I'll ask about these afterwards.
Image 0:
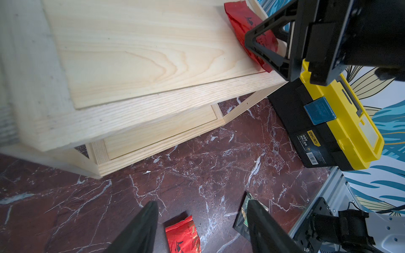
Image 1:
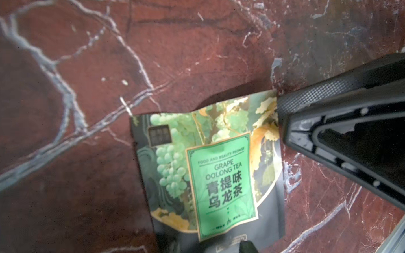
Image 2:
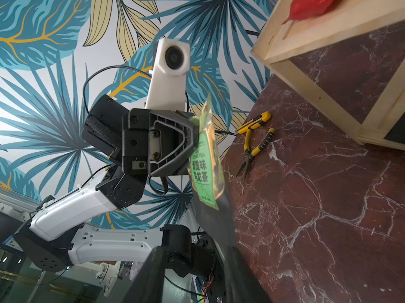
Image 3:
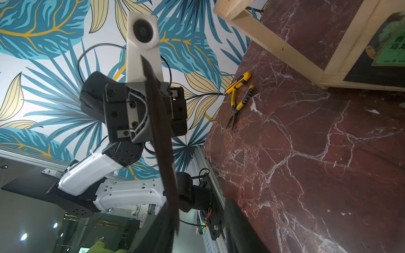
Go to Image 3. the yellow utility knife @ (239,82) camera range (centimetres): 52.2
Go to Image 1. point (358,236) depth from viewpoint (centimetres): 18.2
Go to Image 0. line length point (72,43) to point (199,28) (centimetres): 12.8
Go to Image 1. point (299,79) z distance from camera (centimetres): 13.7
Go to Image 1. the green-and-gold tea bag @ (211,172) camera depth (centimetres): 9.5
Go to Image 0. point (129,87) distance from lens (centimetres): 11.2
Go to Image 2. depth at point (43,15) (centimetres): 50.8
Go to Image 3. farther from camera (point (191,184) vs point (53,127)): point (53,127)
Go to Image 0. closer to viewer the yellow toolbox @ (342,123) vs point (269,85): point (269,85)
